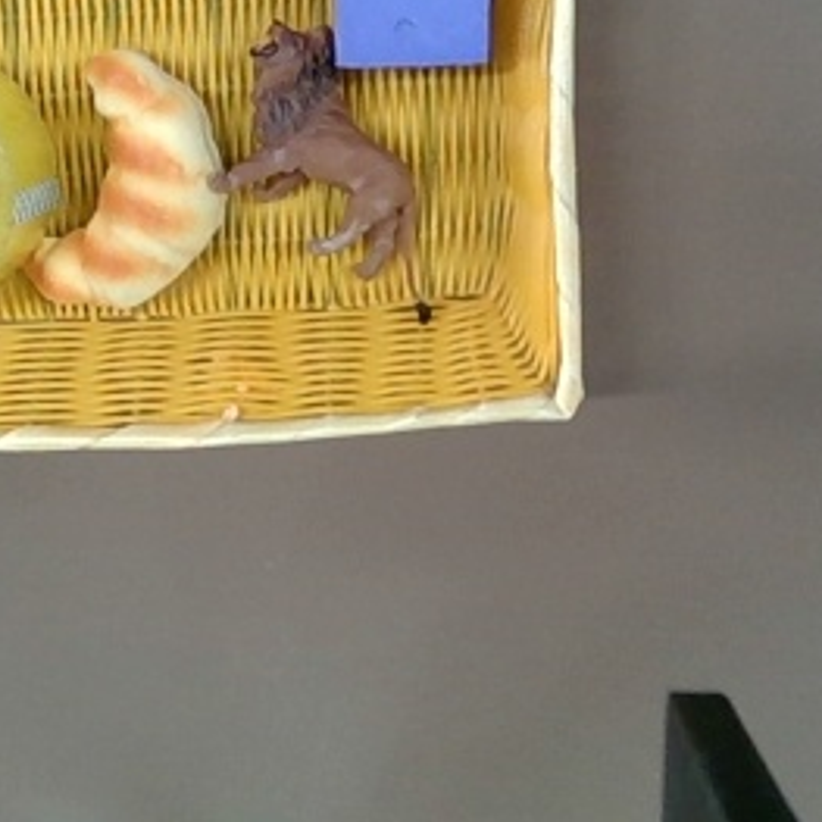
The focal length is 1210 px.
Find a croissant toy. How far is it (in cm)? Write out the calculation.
Location: (160, 214)
Edge pixels: (107, 304), (174, 79)
Apparent size = sqrt((174 - 107)^2 + (304 - 79)^2) = 235 px
Physical size: about 10.2 cm
Depth = focal length * physical size / apparent size = 1210 * 10.2 / 235 = 52.5 cm
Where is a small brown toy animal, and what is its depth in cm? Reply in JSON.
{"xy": [307, 132], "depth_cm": 50.5}
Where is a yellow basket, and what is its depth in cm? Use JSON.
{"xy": [264, 345], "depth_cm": 54.4}
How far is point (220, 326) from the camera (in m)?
0.556
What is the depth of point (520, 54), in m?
0.494
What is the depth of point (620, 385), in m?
0.570
